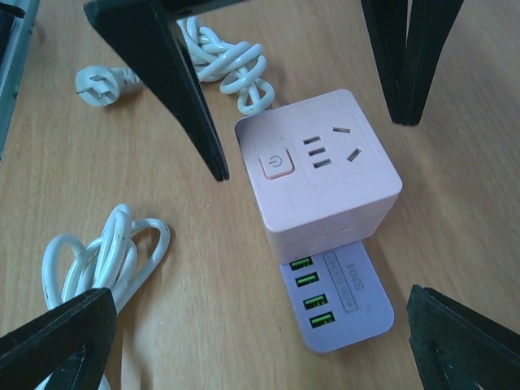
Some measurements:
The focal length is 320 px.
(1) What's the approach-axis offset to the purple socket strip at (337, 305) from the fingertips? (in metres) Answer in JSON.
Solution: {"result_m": 0.053}
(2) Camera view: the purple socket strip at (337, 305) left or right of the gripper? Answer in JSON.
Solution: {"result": "right"}
